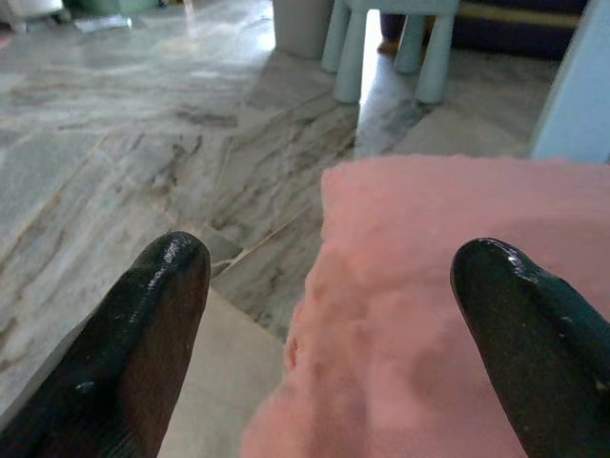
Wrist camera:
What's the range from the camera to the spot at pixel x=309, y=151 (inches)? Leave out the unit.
36.5
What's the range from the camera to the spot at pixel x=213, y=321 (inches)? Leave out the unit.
22.4
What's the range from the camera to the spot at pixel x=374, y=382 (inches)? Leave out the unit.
5.7
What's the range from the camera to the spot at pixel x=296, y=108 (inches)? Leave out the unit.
43.2
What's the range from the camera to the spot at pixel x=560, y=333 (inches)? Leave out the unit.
2.6
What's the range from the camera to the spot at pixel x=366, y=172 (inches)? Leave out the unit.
10.9
